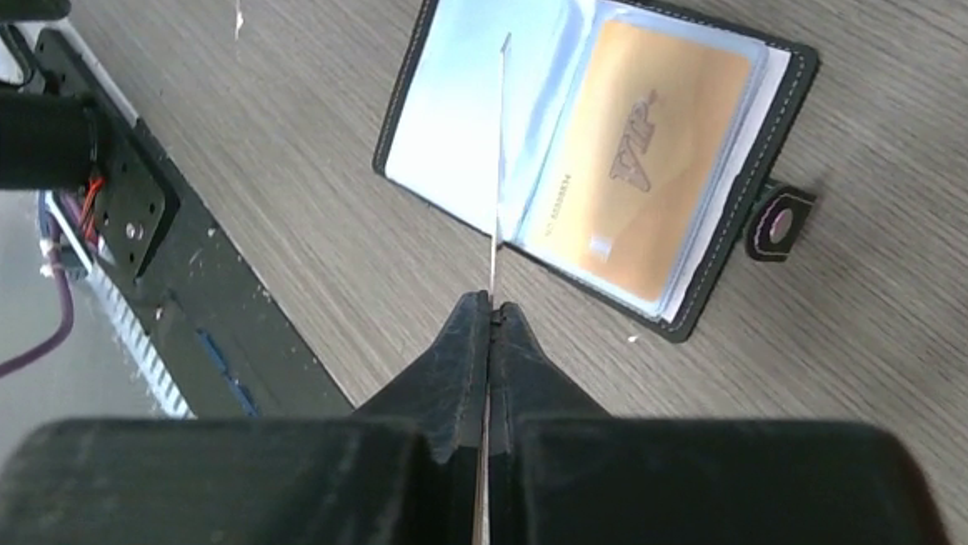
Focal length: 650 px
**Looking at this picture, how long is the yellowish-orange card marked VIP? Tell me briefly.**
I make the yellowish-orange card marked VIP about 85 mm.

**38 mm wide hole, the yellowish-orange card marked VIP pass or not**
No.

**How do the yellowish-orange card marked VIP and the card holder compare, which is closer to the camera? Tell me briefly.**
The card holder sits closer.

